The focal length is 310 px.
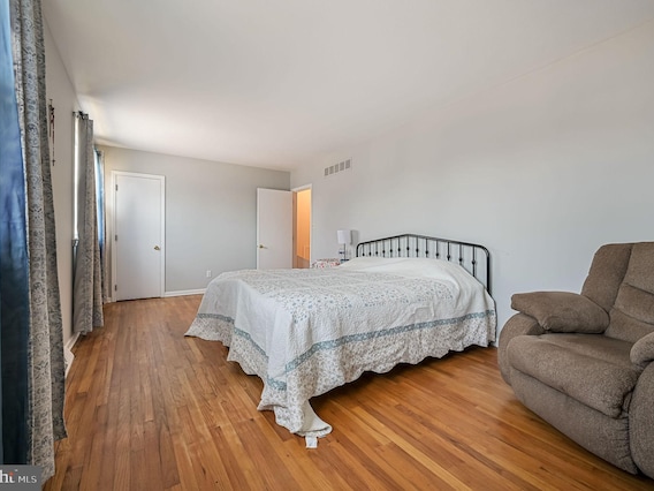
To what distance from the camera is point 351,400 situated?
2.00 meters

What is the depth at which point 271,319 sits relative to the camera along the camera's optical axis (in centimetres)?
190

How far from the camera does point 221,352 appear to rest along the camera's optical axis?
281 cm

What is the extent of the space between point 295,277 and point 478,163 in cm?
212

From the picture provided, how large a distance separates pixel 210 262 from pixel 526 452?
17.4 ft

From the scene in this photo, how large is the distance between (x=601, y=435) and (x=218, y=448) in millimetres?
1777

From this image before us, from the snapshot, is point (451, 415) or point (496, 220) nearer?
point (451, 415)

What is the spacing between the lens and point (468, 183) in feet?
10.2

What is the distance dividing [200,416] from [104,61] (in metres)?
2.84

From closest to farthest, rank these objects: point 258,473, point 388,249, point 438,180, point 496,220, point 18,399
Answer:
1. point 18,399
2. point 258,473
3. point 496,220
4. point 438,180
5. point 388,249

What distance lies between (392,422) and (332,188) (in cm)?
400

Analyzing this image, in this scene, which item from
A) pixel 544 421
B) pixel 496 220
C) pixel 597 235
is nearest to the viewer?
pixel 544 421

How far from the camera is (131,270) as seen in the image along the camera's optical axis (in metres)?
5.03

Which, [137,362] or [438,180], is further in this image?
[438,180]

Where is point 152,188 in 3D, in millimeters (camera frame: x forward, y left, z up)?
(5135, 2905, 953)

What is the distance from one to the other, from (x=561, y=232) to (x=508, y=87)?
1.41 meters

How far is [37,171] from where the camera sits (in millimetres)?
1272

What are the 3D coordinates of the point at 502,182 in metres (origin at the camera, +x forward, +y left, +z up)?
(2.82, -1.63, 0.58)

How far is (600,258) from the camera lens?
206 centimetres

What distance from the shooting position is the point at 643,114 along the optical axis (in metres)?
2.06

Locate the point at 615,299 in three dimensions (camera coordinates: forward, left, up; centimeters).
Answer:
(193, -184, -34)

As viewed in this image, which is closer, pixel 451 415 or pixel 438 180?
pixel 451 415

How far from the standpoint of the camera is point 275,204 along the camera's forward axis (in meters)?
6.18
